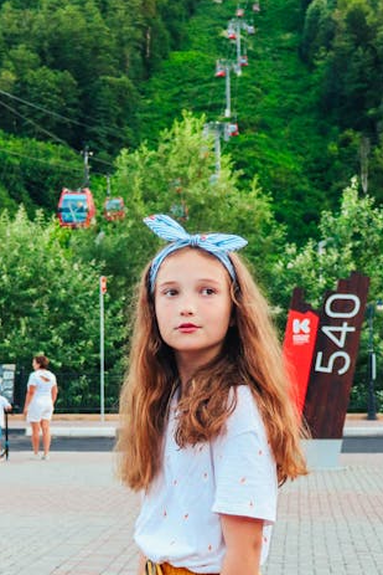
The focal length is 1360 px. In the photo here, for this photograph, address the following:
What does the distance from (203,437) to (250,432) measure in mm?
95

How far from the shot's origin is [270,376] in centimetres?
281

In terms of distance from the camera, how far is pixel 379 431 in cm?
3195

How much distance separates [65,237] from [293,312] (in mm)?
31640

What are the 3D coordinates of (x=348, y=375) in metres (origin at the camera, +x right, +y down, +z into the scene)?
(2.25, 1.26, 19.54)

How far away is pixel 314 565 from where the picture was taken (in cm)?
985

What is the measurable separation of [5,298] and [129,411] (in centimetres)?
3660

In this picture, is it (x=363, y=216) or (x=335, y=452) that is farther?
(x=363, y=216)

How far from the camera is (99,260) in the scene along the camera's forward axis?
138 ft

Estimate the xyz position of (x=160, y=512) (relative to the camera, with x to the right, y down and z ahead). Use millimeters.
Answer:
(-64, 464, 2788)

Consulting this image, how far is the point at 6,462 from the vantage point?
21.7 m

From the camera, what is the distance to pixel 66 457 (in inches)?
902

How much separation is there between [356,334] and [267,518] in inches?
671

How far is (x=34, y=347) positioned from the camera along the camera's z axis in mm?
38465

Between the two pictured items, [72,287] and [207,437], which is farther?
[72,287]

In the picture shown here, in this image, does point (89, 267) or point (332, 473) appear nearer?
point (332, 473)

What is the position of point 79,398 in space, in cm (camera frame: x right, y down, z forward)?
(-318, 313, 3856)

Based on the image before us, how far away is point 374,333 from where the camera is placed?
38128 mm

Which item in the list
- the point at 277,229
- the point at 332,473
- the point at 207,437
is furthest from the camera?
the point at 277,229

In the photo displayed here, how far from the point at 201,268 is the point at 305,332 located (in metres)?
17.0

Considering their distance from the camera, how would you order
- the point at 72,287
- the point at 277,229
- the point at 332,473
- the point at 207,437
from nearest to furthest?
the point at 207,437
the point at 332,473
the point at 72,287
the point at 277,229

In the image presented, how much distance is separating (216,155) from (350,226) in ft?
17.3

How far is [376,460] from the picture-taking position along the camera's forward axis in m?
23.0
